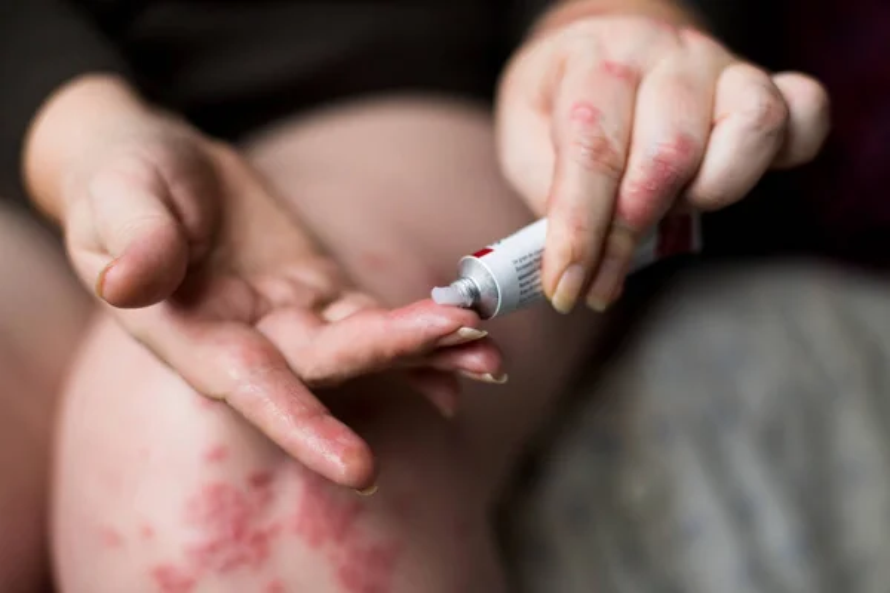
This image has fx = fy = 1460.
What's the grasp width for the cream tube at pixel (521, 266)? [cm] About 2.6 centimeters
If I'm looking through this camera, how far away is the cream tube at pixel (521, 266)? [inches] About 19.9 inches
